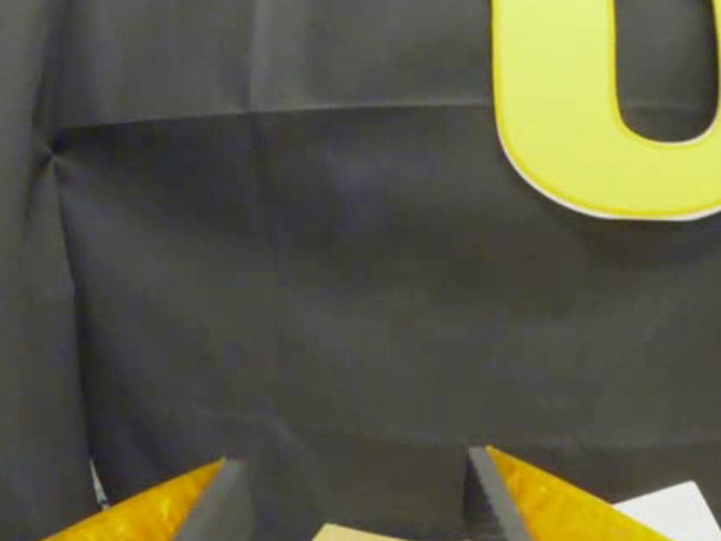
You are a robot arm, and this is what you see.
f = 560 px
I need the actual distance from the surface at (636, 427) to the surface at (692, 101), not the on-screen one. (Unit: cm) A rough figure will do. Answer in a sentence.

The segment joining the surface at (636, 427) and the surface at (692, 101) has a length of 35 centimeters.

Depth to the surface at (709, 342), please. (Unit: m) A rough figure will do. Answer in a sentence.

The camera is separated from the surface at (709, 342) by 0.43 meters.

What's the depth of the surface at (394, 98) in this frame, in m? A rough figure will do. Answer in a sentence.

The surface at (394, 98) is at a depth of 0.47 meters.

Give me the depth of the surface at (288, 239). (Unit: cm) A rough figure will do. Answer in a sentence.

From the lens, the surface at (288, 239) is about 53 centimeters away.

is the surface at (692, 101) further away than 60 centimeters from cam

Nope.

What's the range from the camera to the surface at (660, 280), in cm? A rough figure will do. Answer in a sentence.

Seen from the camera, the surface at (660, 280) lies at a depth of 43 centimeters.

